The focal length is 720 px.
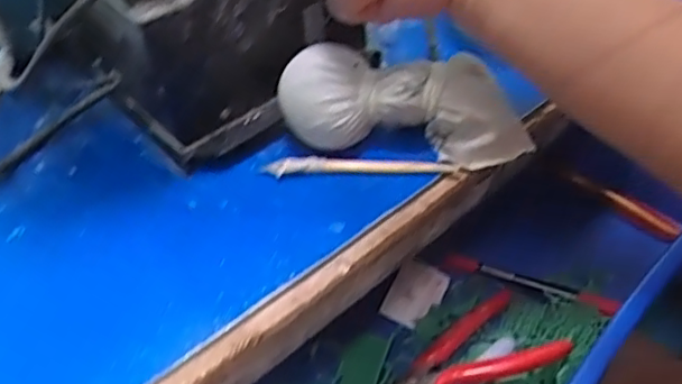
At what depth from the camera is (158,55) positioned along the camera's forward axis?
0.387 metres

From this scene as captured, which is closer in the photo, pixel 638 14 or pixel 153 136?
pixel 638 14

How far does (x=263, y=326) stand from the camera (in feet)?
1.231

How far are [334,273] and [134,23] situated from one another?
0.168 metres

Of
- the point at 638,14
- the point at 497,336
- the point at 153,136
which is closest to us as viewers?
the point at 638,14

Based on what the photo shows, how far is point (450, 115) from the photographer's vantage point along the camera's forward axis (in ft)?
1.378

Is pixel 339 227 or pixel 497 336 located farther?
pixel 497 336

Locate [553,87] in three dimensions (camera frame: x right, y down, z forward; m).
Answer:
(0.115, -0.057, 0.388)

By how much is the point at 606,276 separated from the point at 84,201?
14.51 inches

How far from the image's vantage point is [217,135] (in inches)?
17.34

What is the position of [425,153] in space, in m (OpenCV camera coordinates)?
(0.051, -0.023, 0.433)

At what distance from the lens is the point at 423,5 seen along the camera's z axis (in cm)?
38.6

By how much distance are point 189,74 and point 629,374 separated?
0.362 metres

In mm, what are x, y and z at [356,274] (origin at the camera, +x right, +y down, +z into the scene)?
(9, 46, 405)

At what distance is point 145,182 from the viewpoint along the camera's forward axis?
1.439 feet

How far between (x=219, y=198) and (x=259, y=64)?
84 millimetres

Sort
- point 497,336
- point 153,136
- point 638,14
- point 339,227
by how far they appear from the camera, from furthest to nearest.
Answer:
point 497,336 > point 153,136 > point 339,227 > point 638,14

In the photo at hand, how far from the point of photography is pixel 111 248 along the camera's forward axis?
1.409 feet

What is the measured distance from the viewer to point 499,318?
20.24 inches

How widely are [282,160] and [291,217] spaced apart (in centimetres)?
4.6

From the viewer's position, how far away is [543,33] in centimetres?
36.6

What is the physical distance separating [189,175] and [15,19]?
0.157 meters
